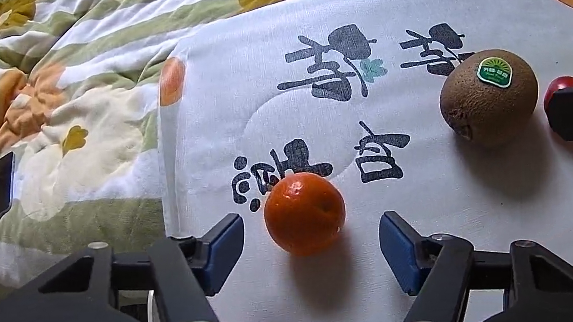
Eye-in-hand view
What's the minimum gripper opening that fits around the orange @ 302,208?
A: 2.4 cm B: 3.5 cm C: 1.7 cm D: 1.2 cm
B
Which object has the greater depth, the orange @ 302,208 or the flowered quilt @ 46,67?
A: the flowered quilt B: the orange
A
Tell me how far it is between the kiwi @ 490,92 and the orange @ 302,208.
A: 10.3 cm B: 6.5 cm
A
